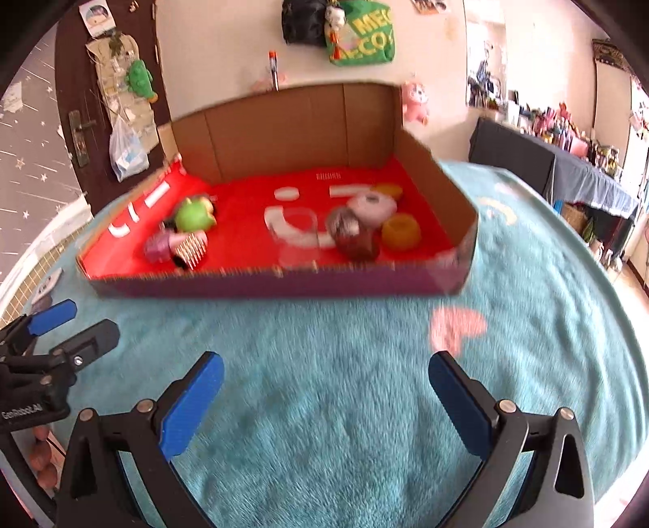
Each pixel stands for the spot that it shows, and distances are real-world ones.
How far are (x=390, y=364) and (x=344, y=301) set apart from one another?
2.26 inches

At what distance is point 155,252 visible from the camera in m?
0.219

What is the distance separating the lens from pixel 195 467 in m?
0.097

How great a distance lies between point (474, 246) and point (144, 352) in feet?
0.803

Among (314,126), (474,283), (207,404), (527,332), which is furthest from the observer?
(314,126)

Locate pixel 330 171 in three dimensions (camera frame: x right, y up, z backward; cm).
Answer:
(0.8, 16.6, -34.5)

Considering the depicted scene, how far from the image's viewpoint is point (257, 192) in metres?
0.316

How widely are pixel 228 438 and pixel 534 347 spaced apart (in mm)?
210

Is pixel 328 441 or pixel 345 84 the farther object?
pixel 345 84

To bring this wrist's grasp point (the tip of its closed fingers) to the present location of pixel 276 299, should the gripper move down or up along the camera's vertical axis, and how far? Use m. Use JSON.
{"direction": "up", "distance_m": 0.023}

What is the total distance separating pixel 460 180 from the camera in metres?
0.328

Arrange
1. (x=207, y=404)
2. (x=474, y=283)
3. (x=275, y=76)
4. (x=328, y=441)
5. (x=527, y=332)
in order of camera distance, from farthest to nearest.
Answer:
1. (x=275, y=76)
2. (x=474, y=283)
3. (x=527, y=332)
4. (x=328, y=441)
5. (x=207, y=404)

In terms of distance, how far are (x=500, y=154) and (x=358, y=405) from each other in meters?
1.384

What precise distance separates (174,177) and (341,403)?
39.6cm

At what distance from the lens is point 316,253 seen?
0.213 meters

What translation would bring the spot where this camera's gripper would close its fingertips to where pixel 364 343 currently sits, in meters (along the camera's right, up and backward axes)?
(0.023, -0.002, -0.022)

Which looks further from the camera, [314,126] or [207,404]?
[314,126]

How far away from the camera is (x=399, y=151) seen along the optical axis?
0.289 m

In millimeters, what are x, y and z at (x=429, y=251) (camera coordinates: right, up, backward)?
(85, 25, -190)

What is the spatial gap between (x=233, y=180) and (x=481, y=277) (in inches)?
14.72

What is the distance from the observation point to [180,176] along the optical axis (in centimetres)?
33.2

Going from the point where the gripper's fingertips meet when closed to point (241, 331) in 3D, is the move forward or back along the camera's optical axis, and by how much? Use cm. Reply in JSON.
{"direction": "forward", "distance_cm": 3.6}

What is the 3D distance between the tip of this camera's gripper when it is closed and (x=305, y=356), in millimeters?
26

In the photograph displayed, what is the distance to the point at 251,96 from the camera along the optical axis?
268 millimetres

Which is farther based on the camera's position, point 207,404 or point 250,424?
point 250,424

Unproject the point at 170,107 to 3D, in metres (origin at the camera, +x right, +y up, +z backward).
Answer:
(-0.925, 1.046, -0.998)

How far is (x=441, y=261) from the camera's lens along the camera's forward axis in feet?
0.435
